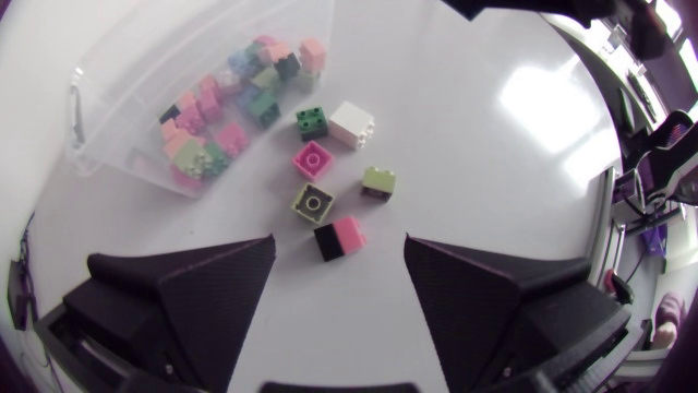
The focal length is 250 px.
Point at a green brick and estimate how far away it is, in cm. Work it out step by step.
Pixel: (311, 120)
Opposite edges: (308, 109), (316, 138)
Span in pixels = sqrt((316 - 308)**2 + (138 - 109)**2) = 30 px
Actual span ~ 3.5 cm
Distance from the camera = focal length * actual span / span in pixels = 250 * 3.5 / 30 = 29.2 cm
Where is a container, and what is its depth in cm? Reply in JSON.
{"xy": [148, 54], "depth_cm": 38.7}
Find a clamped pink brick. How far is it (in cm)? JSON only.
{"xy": [231, 138], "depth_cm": 24.1}
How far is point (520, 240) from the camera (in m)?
0.242
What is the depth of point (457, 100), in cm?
31.2
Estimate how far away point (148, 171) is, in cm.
16.3
